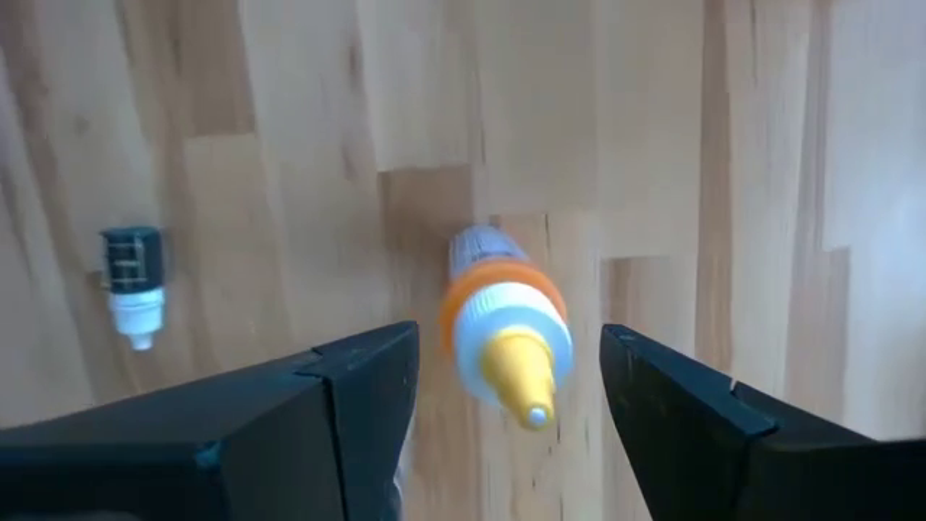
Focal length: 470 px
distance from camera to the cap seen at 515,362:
0.10 m
